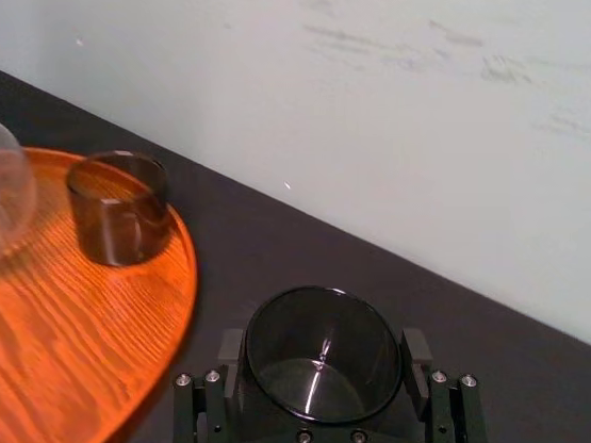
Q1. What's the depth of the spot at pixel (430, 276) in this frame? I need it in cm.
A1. around 36.2 centimetres

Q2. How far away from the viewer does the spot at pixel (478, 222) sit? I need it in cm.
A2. around 33.4 centimetres

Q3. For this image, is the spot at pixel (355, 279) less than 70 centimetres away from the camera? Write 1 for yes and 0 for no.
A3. 1

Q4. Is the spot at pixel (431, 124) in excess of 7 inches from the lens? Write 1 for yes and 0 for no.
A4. 1

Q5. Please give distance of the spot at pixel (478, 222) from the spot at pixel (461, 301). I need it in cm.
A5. around 6.7 centimetres

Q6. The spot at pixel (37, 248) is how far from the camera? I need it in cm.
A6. around 31.2 centimetres

